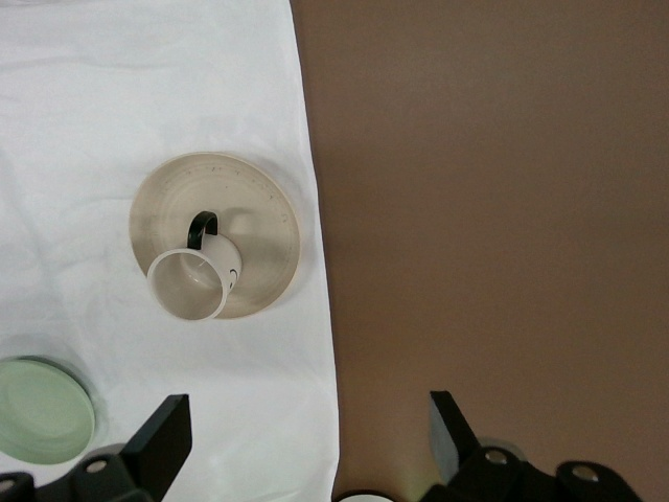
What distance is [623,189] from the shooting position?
509 mm

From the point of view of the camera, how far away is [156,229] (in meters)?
0.554

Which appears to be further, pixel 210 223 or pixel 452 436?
pixel 210 223

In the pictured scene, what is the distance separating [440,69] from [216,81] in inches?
10.66

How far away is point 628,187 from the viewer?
0.507 m

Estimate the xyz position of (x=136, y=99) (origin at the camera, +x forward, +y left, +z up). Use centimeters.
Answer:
(50.6, 25.3, 19.3)

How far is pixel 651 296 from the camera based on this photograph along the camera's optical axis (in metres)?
0.551

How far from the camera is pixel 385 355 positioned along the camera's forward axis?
60.4 centimetres

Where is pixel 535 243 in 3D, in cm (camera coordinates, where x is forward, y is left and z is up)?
(53.7, -26.5, 1.3)

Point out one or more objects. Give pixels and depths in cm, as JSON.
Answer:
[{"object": "plate", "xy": [260, 209], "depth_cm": 53.9}, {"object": "mug", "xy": [190, 279], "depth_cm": 57.6}]

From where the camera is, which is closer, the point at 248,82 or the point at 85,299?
the point at 248,82

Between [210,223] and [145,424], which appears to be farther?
[210,223]

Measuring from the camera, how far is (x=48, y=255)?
583mm

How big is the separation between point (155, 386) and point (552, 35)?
28.88 inches

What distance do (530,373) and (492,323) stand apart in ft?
0.346

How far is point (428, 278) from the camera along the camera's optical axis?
0.562 metres

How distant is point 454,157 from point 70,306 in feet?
1.954

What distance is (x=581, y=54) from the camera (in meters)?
0.464
